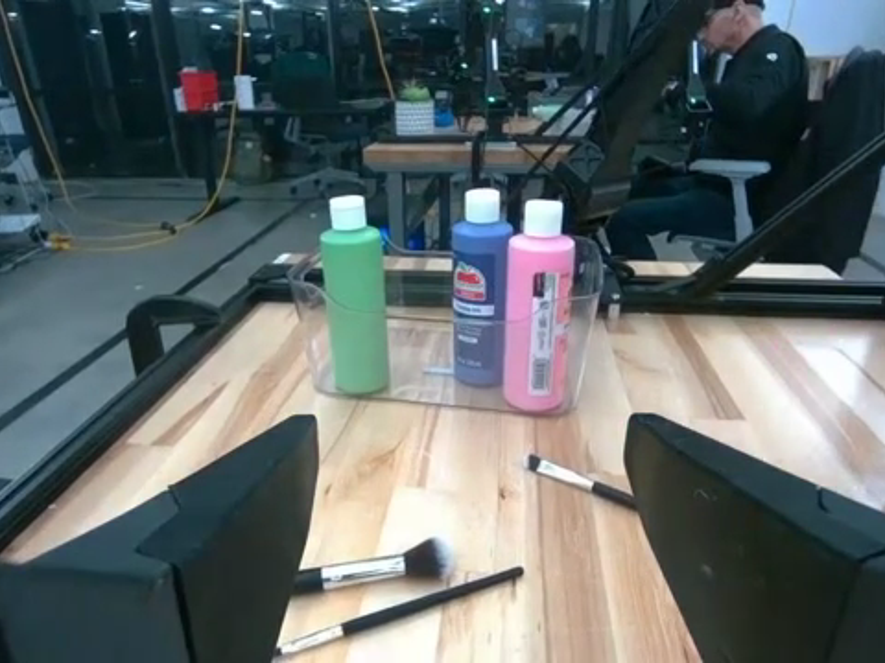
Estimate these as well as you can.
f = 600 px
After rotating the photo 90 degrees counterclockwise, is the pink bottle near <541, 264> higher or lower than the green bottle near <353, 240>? higher
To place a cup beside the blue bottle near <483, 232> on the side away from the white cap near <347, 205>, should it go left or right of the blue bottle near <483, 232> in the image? right
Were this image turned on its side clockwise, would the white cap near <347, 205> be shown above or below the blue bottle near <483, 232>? above
